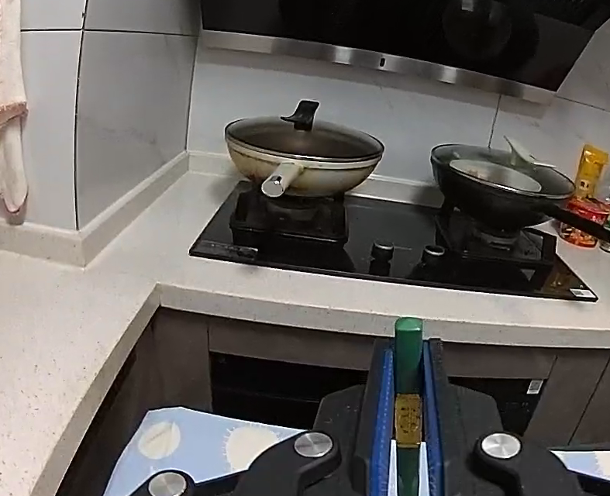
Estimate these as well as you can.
From the camera, how far is the surface at x=575, y=145 in inches?
45.0 inches
Range to the surface at x=409, y=371 in inches?
4.4 inches
Tell me the distance from the viewpoint to the surface at x=24, y=281. (in inches)
25.3 inches
Find which of the surface at x=101, y=486 and the surface at x=338, y=173 lies farther from the camera.
the surface at x=338, y=173
Range to the surface at x=291, y=80 in inches?
45.2 inches
What's the camera's distance to the surface at x=70, y=351 in inches?
20.7 inches
